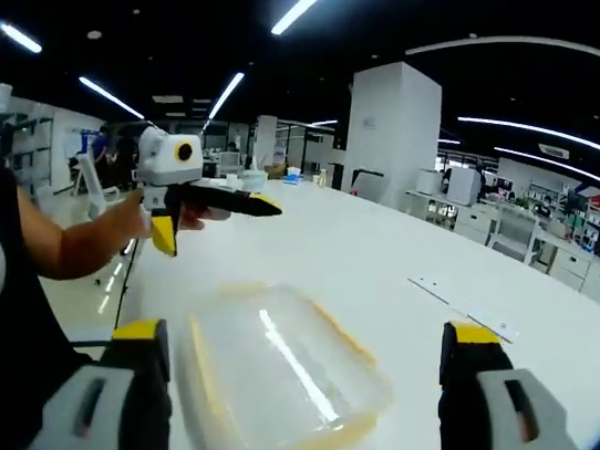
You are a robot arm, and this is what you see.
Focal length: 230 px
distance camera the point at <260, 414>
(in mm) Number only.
173
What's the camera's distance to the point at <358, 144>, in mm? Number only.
3285
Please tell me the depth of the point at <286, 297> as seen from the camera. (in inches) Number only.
15.1
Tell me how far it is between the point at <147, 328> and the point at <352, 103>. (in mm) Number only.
3896
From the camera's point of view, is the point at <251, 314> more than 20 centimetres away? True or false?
true
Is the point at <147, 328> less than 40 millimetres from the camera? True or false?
false
